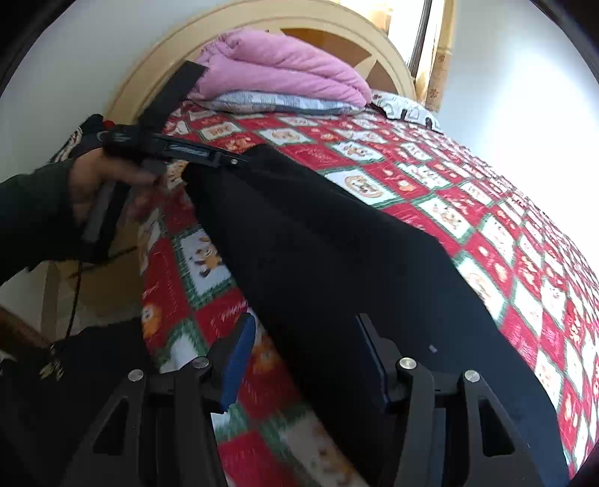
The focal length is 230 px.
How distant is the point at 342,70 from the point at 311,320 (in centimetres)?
73.9

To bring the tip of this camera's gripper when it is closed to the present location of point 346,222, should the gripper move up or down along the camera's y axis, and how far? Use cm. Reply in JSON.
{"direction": "up", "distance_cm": 6.5}

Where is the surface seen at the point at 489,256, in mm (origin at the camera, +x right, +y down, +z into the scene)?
(264, -2, 244)

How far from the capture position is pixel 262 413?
12.3 cm

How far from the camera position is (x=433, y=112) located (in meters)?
1.327

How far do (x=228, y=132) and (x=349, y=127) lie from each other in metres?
0.347

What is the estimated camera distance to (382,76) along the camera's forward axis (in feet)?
3.306

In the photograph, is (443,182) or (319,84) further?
(319,84)

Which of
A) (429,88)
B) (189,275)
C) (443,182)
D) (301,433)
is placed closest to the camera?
(301,433)

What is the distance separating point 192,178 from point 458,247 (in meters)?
0.331

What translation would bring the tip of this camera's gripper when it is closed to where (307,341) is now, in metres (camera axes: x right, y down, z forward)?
(0.002, 0.017, 0.013)

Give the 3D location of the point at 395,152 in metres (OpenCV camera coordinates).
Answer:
(0.212, -0.238, 0.452)

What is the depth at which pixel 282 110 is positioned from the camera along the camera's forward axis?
0.522 metres

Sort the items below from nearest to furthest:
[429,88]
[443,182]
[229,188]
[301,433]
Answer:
1. [301,433]
2. [229,188]
3. [443,182]
4. [429,88]

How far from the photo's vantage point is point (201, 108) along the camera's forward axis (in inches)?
20.72

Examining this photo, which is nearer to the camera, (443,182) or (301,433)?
(301,433)

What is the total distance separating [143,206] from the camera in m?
0.202

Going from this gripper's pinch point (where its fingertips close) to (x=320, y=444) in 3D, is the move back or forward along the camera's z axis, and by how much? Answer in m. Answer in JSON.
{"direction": "back", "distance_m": 0.020}

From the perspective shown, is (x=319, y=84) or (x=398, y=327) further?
(x=319, y=84)

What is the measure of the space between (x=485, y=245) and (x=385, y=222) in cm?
21.6

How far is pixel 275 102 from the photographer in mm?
487

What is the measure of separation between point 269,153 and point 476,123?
232.0cm

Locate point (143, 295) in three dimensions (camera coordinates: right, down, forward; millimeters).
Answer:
(-152, 36, 181)

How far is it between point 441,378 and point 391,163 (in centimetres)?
39.6

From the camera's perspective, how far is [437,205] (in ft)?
0.992

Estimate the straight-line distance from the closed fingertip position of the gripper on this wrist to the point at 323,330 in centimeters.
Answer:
2.1

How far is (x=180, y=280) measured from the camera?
18.4 cm
